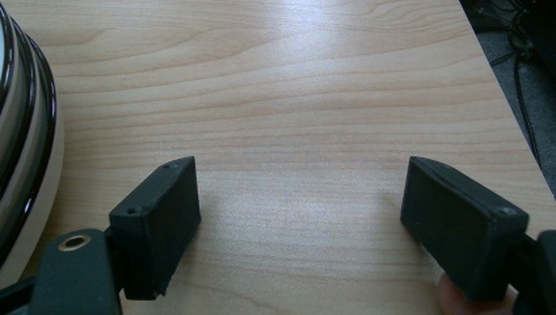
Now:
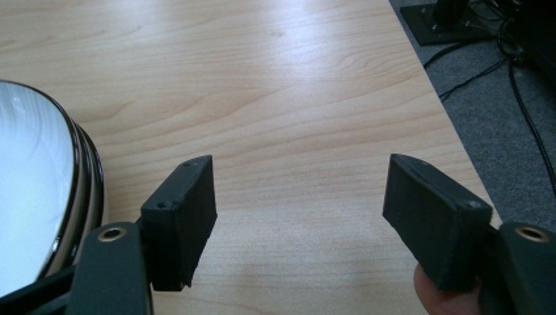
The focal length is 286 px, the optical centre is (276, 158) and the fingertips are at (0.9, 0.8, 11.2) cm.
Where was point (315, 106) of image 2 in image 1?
[339, 58]
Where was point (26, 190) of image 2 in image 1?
out of view
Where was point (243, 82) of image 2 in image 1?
[252, 19]
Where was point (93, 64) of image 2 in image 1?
out of view
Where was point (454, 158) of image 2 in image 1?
[506, 135]
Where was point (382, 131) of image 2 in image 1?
[419, 95]
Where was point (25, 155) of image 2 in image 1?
out of view
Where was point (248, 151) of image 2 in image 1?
[253, 102]
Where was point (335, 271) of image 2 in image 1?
[354, 258]
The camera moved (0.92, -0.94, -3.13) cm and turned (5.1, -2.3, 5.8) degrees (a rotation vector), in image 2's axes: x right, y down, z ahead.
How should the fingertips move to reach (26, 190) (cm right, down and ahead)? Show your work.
Match in image 1: out of view, so can't triangulate
Depth by eye ≈ 13.7 cm
Right of the camera = (x − centre x) × depth / focal length = (26 − 276) × 13.7 / 286 = -12.0 cm
Down from the camera = (y − centre y) × depth / focal length = (190 − 158) × 13.7 / 286 = 1.5 cm
Offset = (right, down, depth) − fingertips = (-12.0, 1.5, 13.7) − (0.9, 0.8, 11.2) = (-12.9, 0.7, 2.5) cm
Between the fingers? no
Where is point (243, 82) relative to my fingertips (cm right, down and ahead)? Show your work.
Match in image 1: (252, 19)
Lens distortion: small
Without the rotation = (252, 19) rotated by (-5.1, 2.3, -5.8) degrees = (252, 52)
Disparity in y = 52 − 82 = -30 px
Pixels from centre = 52 − 158 = -106 px
Depth = (focal length × move down − pixels from centre × move ahead) / disparity = (286 × (-0.94) − (-106) × (-3.13)) / (-30) = (-268.84 − 331.78) / (-30) = -600.62 / (-30) = 20.0 cm
Right of the camera = (x − centre x) × depth / focal length = (243 − 276) × 20.0 / 286 = -2.3 cm
Down from the camera = (y − centre y) × depth / focal length = (82 − 158) × 20.0 / 286 = -5.3 cm
Offset = (right, down, depth) − fingertips = (-2.3, -5.3, 20.0) − (0.9, 0.8, 11.2) = (-3.2, -6.1, 8.8) cm
Between the fingers? no
